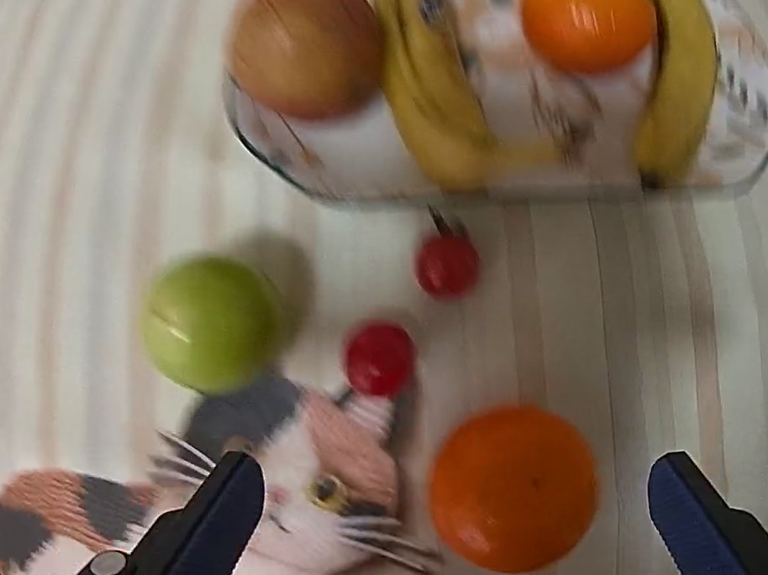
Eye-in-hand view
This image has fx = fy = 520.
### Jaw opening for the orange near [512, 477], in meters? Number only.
0.059

